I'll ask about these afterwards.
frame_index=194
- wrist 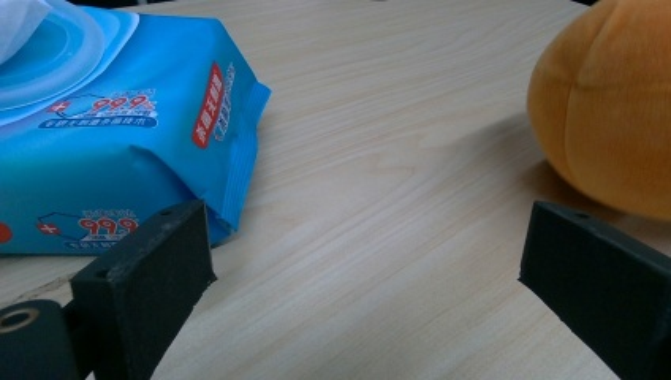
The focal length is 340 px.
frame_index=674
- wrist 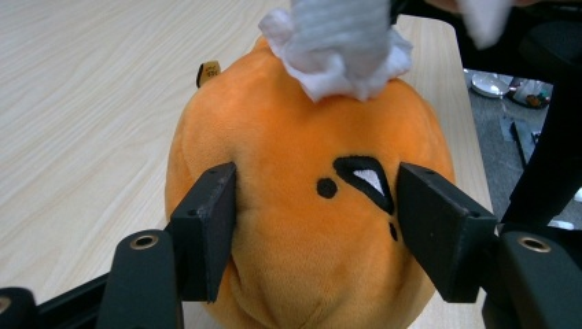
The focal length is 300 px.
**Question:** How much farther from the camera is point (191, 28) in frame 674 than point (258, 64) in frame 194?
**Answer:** 2.2 in

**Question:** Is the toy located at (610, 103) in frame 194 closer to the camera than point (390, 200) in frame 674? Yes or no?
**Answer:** No

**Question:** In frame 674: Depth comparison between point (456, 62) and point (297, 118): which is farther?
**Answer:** Point (456, 62)

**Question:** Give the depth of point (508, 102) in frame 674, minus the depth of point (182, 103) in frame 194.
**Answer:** 50.8 in

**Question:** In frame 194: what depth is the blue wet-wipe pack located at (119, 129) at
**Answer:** 4.5 in

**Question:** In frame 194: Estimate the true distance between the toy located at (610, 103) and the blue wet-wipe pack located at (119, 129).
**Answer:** 7.3 in

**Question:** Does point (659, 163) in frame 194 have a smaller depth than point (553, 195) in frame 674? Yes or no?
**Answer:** Yes

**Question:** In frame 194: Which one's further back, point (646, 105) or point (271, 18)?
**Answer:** Point (271, 18)

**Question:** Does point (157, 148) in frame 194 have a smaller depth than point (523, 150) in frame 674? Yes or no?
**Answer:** Yes

